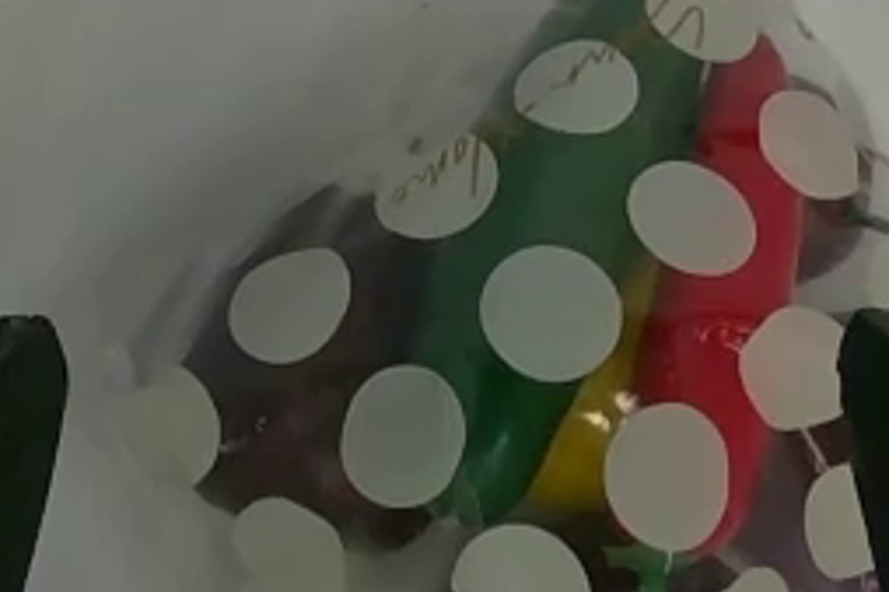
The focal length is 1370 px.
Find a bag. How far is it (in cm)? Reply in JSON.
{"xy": [526, 488], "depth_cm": 27.4}
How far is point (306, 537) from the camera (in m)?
0.29
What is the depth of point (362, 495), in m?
0.28
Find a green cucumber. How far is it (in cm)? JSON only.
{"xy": [568, 208], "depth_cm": 29.5}
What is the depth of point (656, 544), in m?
0.28
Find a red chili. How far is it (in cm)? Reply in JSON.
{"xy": [771, 250], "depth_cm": 30.2}
